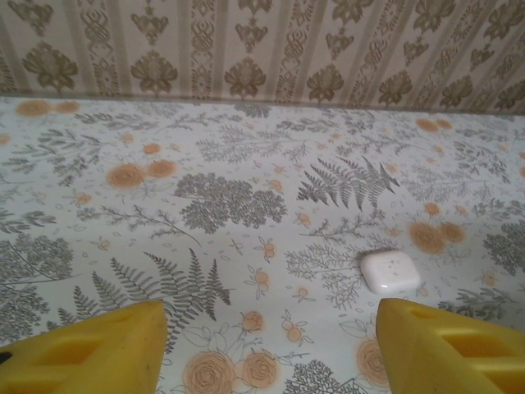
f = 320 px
Give the straight-line distance between the white case at (391, 271) and the tool tip.
Answer: around 0.263 meters
